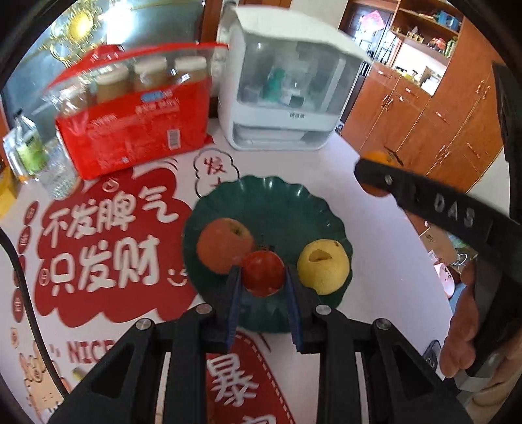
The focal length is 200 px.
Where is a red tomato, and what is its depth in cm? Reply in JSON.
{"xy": [263, 274], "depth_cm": 11.1}
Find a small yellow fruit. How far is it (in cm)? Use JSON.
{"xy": [323, 264], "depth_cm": 22.2}
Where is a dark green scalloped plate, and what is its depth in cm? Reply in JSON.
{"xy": [283, 217], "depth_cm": 31.3}
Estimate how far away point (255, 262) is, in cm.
11.3
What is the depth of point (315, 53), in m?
0.256
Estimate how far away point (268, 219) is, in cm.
30.5
